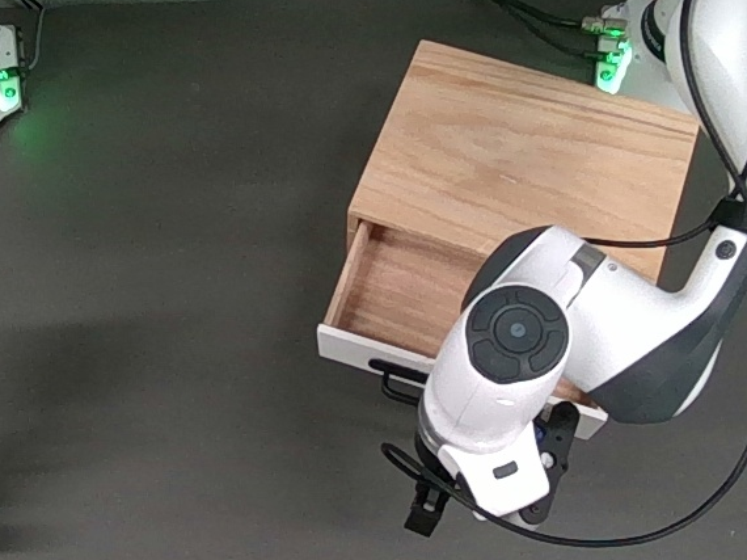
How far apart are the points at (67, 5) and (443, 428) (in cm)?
104.0
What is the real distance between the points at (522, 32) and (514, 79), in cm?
34.2
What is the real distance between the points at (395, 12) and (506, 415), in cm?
93.0
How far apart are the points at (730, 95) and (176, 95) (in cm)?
86.3
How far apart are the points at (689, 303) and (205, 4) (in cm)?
99.6
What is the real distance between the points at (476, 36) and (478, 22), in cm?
2.6
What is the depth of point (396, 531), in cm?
104.3
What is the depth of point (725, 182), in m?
1.19
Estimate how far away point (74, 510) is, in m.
1.07
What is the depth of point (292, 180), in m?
1.21
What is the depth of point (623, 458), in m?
1.06
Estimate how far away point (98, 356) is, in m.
1.14
